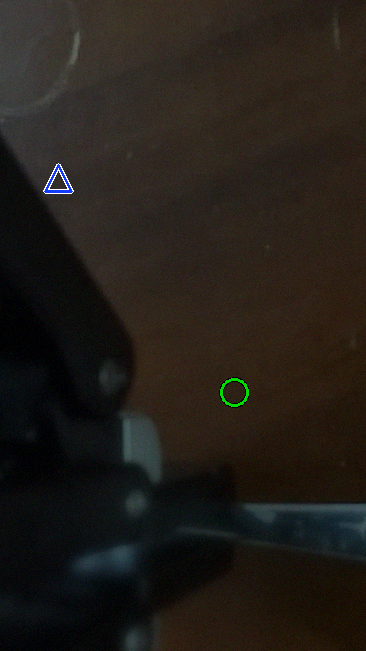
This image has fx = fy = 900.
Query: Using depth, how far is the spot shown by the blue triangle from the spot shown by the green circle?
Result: 6.5 centimetres
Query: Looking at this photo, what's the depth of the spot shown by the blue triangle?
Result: 20.7 centimetres
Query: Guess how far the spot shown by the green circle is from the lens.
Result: 18.3 centimetres
